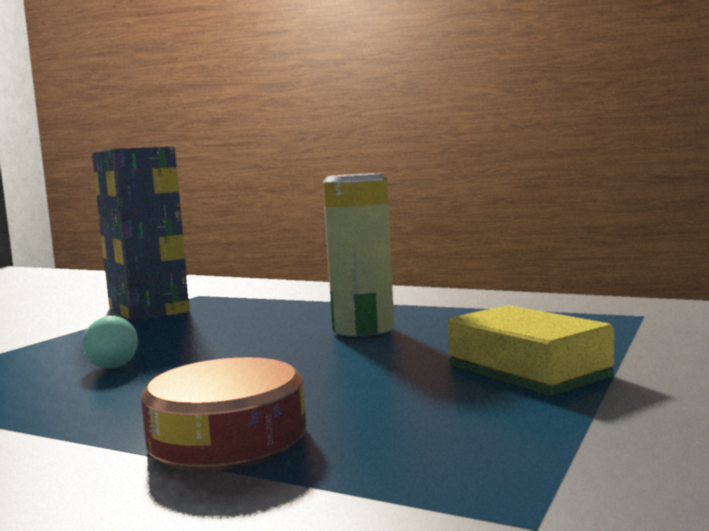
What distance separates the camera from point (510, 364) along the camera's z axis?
0.448 meters

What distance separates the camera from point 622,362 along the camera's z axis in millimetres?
485

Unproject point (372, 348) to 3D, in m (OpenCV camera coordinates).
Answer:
(0.014, 0.065, 0.558)

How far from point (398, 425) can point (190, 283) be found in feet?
1.936

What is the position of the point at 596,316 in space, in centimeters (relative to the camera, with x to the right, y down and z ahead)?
(21.0, 4.4, 62.1)

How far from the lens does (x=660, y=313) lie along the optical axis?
61.8 cm

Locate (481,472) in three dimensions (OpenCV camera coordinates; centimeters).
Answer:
(5.9, 9.5, 33.0)

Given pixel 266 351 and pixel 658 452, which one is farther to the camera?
pixel 266 351

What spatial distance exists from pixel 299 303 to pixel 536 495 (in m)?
0.475

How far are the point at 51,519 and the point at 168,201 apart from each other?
17.68 inches

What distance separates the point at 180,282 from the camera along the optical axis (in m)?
0.733

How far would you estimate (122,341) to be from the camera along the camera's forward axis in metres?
0.528

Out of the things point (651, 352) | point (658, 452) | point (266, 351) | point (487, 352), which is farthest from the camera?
point (266, 351)

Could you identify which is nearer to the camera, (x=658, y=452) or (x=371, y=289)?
(x=658, y=452)

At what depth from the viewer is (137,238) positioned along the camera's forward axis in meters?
0.706

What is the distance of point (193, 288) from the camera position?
0.893 meters

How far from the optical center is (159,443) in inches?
13.87

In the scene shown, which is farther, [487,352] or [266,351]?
[266,351]

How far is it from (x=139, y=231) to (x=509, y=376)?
16.32 inches

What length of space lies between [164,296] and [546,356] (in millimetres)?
431

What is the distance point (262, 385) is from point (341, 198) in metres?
0.237

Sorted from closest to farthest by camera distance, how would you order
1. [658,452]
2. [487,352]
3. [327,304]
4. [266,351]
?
[658,452] → [487,352] → [266,351] → [327,304]

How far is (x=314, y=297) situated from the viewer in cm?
78.3
